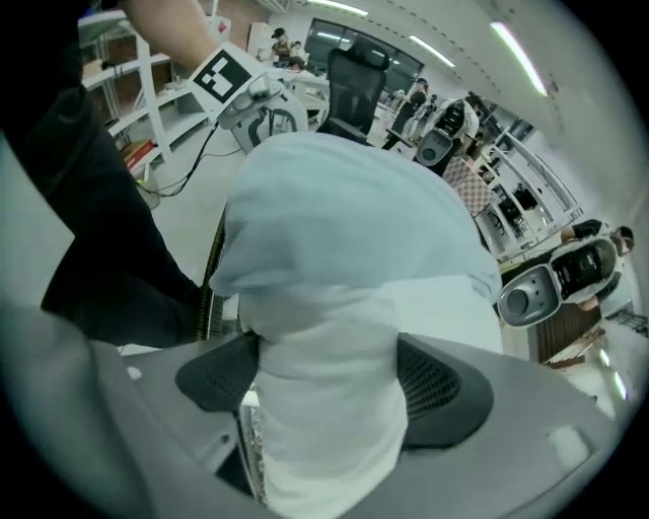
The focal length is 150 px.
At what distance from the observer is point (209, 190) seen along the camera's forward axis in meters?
1.020

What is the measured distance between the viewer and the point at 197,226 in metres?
0.880

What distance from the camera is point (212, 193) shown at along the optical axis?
101.7cm

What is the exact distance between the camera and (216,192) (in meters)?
1.030

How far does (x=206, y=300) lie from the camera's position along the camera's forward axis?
169mm

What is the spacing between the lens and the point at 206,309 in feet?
0.544

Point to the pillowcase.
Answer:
(345, 213)

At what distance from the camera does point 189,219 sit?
881 millimetres

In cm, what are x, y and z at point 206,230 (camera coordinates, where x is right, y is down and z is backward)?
(-80.1, -20.3, -88.7)

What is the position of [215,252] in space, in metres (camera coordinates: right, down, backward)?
(-0.160, -0.011, -0.198)

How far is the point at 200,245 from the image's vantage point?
838mm
